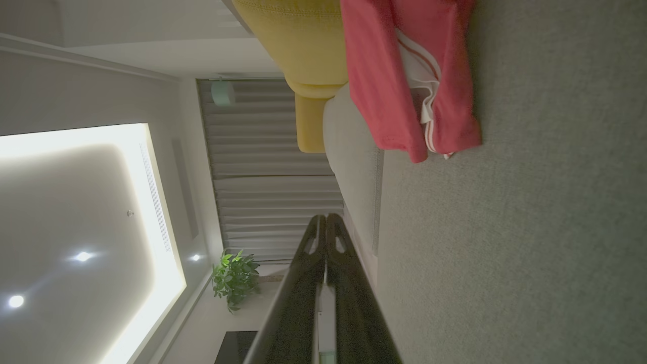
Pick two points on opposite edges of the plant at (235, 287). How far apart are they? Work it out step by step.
Actual span ≈ 75.7 cm
Edges: (234, 256), (237, 310)
Span in pixels = √((237 - 234)² + (310 - 256)²) = 54 px
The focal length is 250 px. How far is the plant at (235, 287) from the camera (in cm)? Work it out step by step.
Depth = focal length × actual span / span in pixels = 250 × 75.7 / 54 = 350.5 cm
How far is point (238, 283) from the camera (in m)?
3.62
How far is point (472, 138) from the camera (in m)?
0.17
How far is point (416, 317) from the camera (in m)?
0.27
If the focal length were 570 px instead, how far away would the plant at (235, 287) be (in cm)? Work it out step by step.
Depth = focal length × actual span / span in pixels = 570 × 75.7 / 54 = 799.1 cm
